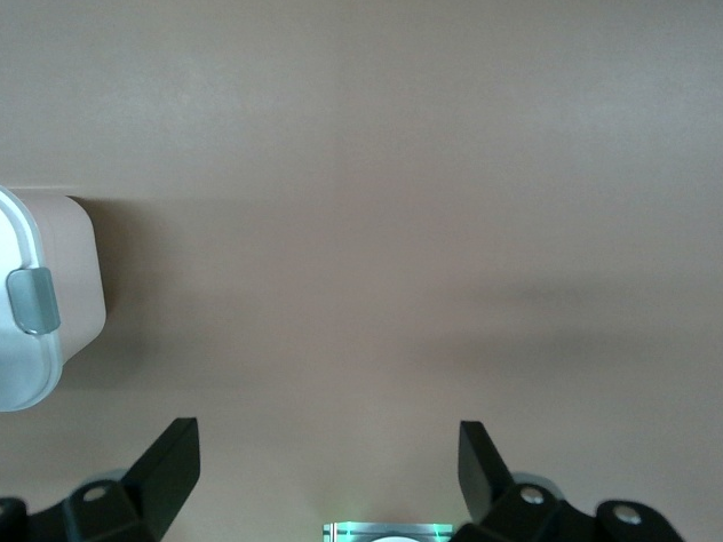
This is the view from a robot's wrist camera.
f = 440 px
In this image, which is closer: the spot at pixel column 85, row 325 or the spot at pixel column 597, row 453?
spot at pixel column 85, row 325
Looking at this photo, what's the depth of the spot at pixel column 199, row 216? Use centimetres.
55.8
How much distance separates the camera from the spot at pixel column 669, row 440? Use centimetres.
61.9
Distance of the spot at pixel column 55, row 432 from the lens? Use centimetres.
62.5
Measure how far the spot at pixel column 55, row 432 and the spot at pixel column 669, row 440 are from each other. Use centimetres.
87.2
